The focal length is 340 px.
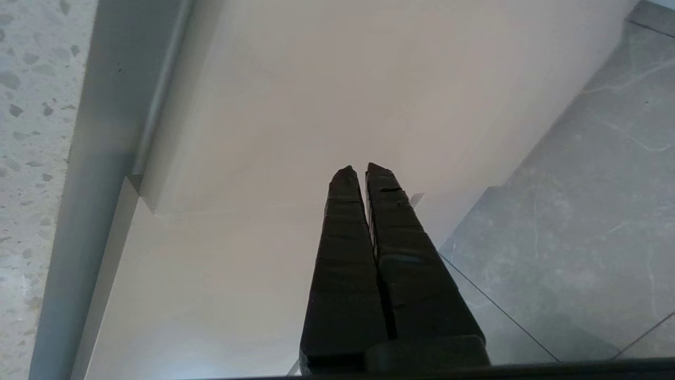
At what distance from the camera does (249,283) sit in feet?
1.09

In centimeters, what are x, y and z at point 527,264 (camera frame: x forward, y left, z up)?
(73.4, -40.9, -14.8)

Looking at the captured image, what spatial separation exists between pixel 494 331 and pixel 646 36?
2.116 ft

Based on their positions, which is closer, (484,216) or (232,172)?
(232,172)

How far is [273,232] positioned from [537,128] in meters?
0.54

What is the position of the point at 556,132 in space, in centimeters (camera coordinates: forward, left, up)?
(68.2, -43.9, 12.6)

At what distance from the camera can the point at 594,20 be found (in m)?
0.44

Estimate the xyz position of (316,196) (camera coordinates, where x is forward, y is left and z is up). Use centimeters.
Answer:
(30.1, 1.8, -0.1)

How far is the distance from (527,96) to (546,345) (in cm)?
56.0

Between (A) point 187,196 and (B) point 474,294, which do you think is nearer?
(A) point 187,196

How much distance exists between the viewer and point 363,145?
29.5 cm

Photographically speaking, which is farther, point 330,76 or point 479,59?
point 479,59

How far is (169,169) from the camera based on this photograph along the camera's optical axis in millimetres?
191

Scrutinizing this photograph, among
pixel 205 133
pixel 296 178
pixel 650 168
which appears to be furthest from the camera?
pixel 650 168

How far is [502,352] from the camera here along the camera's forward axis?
78.8 cm

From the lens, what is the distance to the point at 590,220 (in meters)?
0.66

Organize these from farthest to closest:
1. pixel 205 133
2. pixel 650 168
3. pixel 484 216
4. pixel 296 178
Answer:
pixel 484 216 > pixel 650 168 > pixel 296 178 > pixel 205 133

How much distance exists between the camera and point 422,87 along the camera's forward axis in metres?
0.29

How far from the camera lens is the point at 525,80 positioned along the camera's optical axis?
426 millimetres

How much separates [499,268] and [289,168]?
2.227 ft

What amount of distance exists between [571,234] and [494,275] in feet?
0.59

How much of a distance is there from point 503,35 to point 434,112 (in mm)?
94

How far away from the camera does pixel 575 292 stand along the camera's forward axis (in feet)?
2.23
